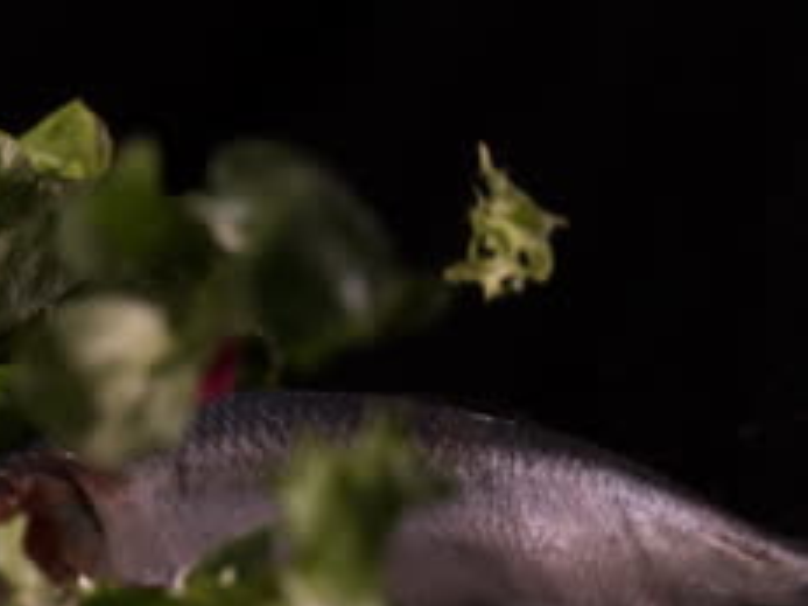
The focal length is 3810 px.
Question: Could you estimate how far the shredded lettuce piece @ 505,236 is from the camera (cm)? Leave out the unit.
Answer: 97

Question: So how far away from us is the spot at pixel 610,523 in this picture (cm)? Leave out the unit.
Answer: 128

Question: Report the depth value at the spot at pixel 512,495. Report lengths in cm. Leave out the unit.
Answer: 127

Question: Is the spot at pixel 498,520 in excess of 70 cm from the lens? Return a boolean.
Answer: true

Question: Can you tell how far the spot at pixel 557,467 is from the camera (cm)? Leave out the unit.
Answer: 129

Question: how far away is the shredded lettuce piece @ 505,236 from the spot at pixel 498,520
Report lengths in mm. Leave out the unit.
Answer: 309

